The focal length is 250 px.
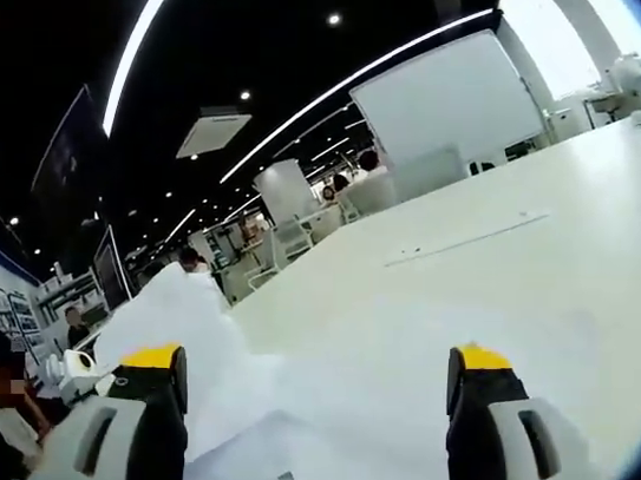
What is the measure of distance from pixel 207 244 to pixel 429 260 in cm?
522.4

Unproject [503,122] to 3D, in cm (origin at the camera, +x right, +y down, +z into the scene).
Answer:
(89.5, -57.4, 86.6)

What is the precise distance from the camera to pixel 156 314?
11.09 inches

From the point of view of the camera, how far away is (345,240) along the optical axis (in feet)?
2.744

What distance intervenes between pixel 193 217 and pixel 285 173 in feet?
7.380

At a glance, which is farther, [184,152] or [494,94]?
[184,152]

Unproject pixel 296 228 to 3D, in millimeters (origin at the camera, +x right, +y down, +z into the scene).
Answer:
(-355, -178, 3735)

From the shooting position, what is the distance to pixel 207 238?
493.4 centimetres

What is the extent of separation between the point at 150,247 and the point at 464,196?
6023 mm

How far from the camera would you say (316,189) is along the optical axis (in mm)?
5447

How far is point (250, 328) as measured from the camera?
452mm

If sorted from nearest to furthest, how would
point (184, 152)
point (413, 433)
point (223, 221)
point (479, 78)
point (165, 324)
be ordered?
point (413, 433), point (165, 324), point (479, 78), point (184, 152), point (223, 221)

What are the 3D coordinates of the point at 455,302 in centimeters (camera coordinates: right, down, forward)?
(14.1, 6.6, 22.8)

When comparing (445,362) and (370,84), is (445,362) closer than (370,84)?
Yes

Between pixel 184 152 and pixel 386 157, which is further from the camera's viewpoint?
pixel 184 152

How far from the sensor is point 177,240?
484.4 cm

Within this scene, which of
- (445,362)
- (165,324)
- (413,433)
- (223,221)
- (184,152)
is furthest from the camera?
(223,221)

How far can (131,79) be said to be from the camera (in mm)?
1615

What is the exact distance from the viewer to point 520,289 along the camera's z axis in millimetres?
178

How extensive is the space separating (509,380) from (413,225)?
1.789ft

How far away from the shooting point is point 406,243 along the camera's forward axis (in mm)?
484

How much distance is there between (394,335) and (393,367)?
4.7cm

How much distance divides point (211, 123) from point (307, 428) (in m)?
3.384
